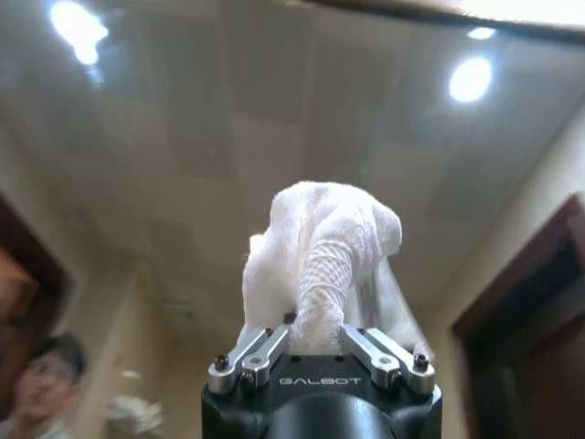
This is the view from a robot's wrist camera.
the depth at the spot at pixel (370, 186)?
126.0 cm
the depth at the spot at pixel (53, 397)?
102.7 cm
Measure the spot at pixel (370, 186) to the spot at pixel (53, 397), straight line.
133.2 cm
